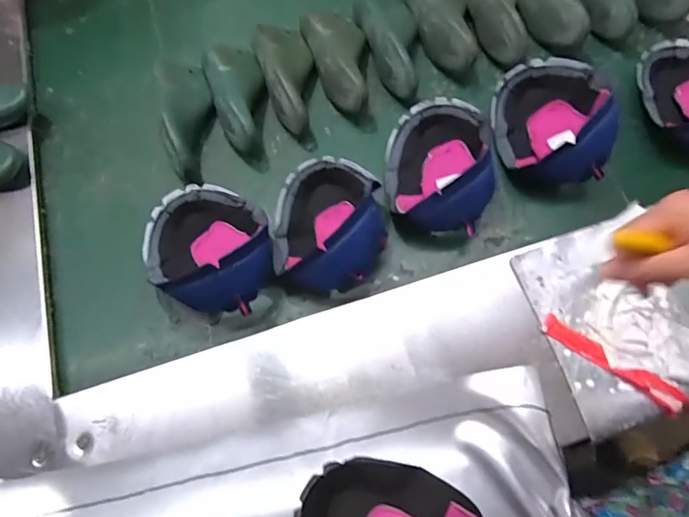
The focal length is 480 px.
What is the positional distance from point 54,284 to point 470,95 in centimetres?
69.3

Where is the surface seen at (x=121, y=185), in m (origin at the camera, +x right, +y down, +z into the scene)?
(-0.341, -0.112, 0.733)

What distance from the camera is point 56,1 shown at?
0.86 m

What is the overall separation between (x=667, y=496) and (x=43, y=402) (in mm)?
766

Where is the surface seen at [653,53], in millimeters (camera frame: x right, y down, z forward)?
(492, -326, 762)

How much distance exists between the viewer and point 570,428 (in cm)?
56.3

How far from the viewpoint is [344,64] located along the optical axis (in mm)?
724

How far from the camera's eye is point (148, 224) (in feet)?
2.26

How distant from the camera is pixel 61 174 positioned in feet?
2.47

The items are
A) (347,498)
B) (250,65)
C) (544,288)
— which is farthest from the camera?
(250,65)

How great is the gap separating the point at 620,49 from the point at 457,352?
575mm

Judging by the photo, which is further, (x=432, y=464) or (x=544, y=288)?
(x=544, y=288)

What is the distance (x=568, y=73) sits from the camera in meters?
0.73

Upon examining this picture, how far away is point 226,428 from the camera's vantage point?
0.58 metres

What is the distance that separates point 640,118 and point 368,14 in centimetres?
44.4

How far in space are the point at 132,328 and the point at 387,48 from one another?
1.825 ft

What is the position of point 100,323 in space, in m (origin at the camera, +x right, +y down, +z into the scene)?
(-0.345, 0.093, 0.678)

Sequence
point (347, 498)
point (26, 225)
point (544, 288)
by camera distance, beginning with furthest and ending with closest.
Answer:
point (26, 225)
point (544, 288)
point (347, 498)

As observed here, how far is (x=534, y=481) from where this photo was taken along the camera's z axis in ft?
1.73

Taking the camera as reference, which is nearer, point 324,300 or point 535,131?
point 324,300

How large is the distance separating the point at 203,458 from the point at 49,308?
0.31m

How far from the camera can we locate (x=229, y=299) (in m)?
0.61

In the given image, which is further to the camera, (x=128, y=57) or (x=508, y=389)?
(x=128, y=57)
